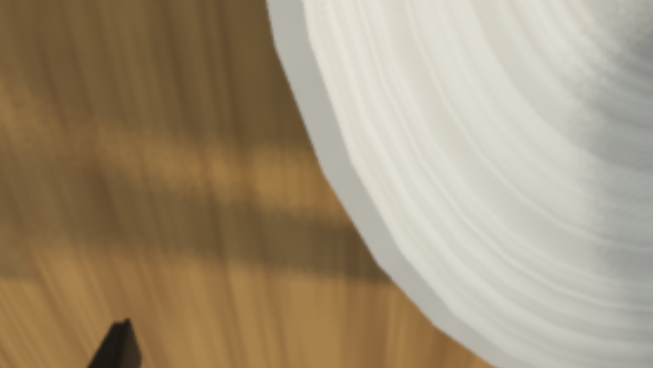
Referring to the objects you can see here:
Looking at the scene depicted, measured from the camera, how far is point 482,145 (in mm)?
84

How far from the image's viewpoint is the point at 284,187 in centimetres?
11.3

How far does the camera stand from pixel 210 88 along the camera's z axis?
0.100 metres

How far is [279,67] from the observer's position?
0.099m

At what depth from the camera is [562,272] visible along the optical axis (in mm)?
89

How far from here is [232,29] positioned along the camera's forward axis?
94 millimetres

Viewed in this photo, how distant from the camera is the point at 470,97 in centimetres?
8.2

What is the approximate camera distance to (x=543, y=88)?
92 mm
